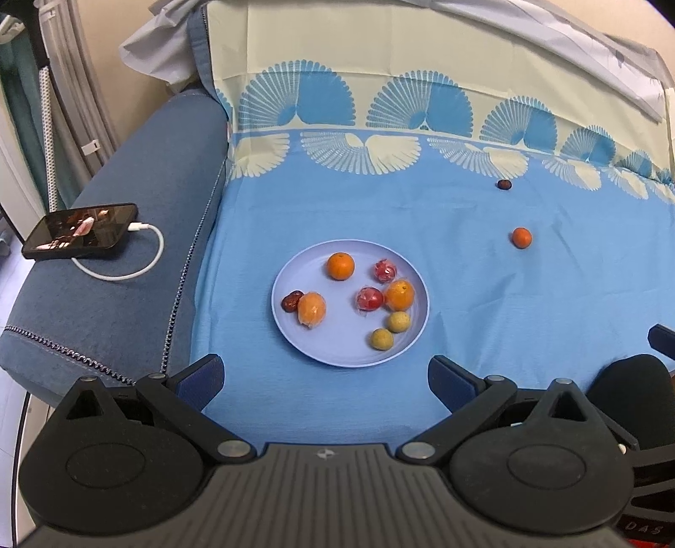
**I want to know how far the pale lilac plate at column 333, row 350 is from the camera. (Unit: centimetres) Digits only.**
36.7

**For this image, determine the depth of the blue sheet at column 485, row 295. (Unit: centimetres) Digits only.**
41.3

**Is the surface at column 460, row 531 nearer the camera than the blue armrest at column 127, row 320 is? True or false?**
true

**Along the viewing direction, how far away is the phone at column 80, row 232? (Unit: centimetres) Digits only.**
26.5

**Depth of the surface at column 343, row 268 from the viewer? (Unit: centimetres) Digits only.**
42.3

**Range to the surface at column 156, row 398? (Unit: centimetres) Digits only.**
7.7

**Do you think the surface at column 385, row 439 or the surface at column 330, row 132 is closer to the camera?**
surface at column 385, row 439

**Find which of the surface at column 410, row 217 and the surface at column 543, row 295 lies farther from the camera.**
surface at column 410, row 217

